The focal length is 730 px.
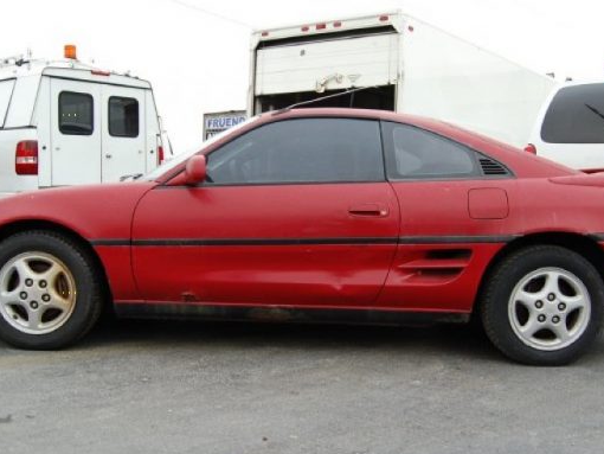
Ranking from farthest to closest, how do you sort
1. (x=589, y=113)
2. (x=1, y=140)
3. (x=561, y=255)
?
(x=1, y=140) → (x=589, y=113) → (x=561, y=255)

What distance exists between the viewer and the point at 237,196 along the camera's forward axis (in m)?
4.02

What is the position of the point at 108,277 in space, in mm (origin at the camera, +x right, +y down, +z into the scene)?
(-1086, 286, 4076)

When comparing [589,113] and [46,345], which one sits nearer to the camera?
[46,345]

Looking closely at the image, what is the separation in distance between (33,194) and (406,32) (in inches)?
202

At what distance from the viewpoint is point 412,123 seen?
13.6 feet

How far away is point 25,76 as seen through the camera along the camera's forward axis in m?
8.24

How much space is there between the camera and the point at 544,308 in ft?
12.9

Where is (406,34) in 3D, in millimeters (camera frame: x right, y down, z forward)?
(1157, -2118, 8059)

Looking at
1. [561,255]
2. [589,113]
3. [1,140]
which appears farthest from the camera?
[1,140]

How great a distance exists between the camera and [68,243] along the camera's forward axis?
411cm

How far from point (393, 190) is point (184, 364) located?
148 centimetres

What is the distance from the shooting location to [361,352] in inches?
166

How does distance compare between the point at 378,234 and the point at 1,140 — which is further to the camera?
the point at 1,140

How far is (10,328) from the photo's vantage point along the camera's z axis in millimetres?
4135

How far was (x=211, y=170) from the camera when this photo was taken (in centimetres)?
413

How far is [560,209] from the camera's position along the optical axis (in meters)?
3.89

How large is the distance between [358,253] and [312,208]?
1.14 feet

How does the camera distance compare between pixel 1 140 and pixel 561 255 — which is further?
pixel 1 140

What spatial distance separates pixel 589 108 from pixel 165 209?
148 inches

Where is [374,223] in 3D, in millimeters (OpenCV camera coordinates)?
(391, -19, 3910)

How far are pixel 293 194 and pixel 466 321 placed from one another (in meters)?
1.18

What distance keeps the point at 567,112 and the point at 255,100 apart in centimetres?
436
